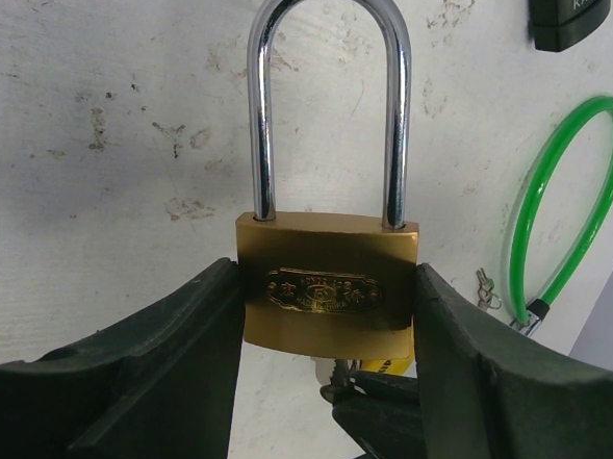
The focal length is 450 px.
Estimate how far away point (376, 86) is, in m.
0.233
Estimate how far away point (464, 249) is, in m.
0.357
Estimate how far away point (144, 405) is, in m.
0.071
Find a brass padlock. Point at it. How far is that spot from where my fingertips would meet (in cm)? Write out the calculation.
Where the fingertips would meet: pixel (327, 270), depth ≈ 14.9 cm
Brass padlock: pixel (325, 262), depth ≈ 13.6 cm
Ahead = object depth - fingertip depth = 13.6 - 14.9 = -1.3 cm
Right of the fingertips ≈ 0.0 cm
Down from the fingertips ≈ -0.4 cm
Straight-line distance = √(ahead² + right² + down²) = √((-1.3)² + 0.0² + (-0.4)²) = 1.4 cm
